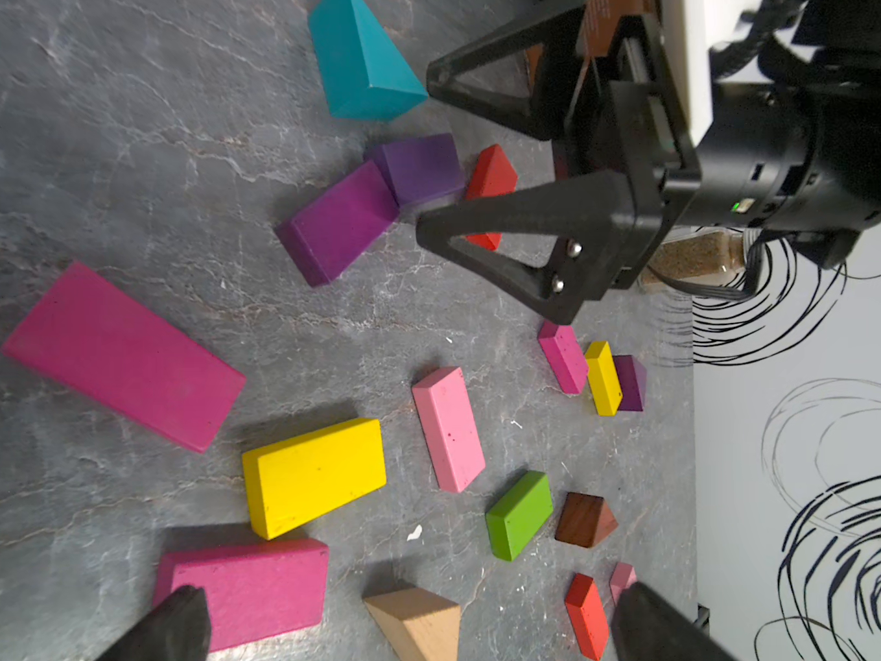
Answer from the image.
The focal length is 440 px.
the yellow brick @ (306,474) offset left or right of the fingertips ... left: 4 cm
side offset from the fingertips to the magenta brick @ (345,220) ... left: 3 cm
the magenta brick @ (345,220) distance along gripper axis ... 13 cm
TCP approach distance the yellow brick @ (306,474) ... 7 cm
Gripper-view vertical move to the magenta brick @ (345,220) ... up
